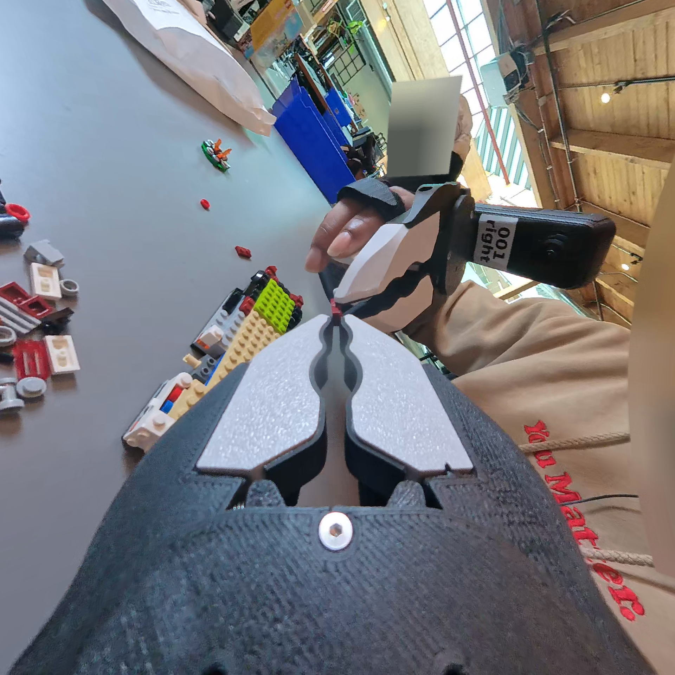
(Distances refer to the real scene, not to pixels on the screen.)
**Question:** Tell me the distance between the spot at pixel (222,136) and the spot at pixel (503,400). Roughly is fine. Tell me briefly.
**Answer:** It's about 46 cm.

**Question:** I'd like the distance from the camera to the spot at pixel (82,72). Roughly is fine. Tell me briefly.
**Answer:** Maybe 21 cm.

**Question:** What's the z-distance of the spot at pixel (150,43) from the camera? Roughly is fine. Tell me briefly.
**Answer:** Somewhere near 29 cm.

**Question:** Depth to the spot at pixel (305,175), please. Roughly is fine. Tell me briefly.
**Answer:** Roughly 66 cm from the viewpoint.

**Question:** Tell me which of the spot at pixel (222,136) and the spot at pixel (191,515) sits nearer to the lens. Tell me briefly.
**Answer:** The spot at pixel (191,515) is nearer.

